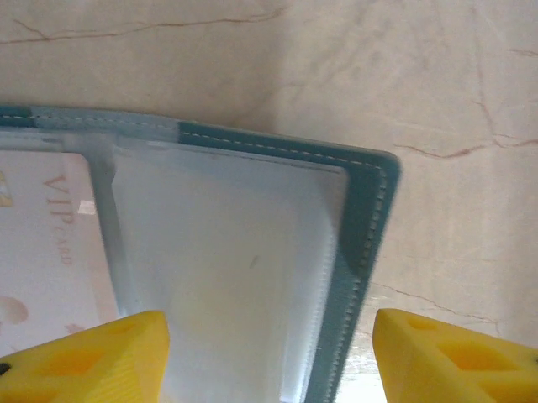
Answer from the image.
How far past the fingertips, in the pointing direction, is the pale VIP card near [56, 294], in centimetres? Roughly 2.4 cm.
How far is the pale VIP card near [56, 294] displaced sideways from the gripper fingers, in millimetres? 78 mm to the left.
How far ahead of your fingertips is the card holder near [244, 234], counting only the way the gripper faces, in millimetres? Close to 28 mm.
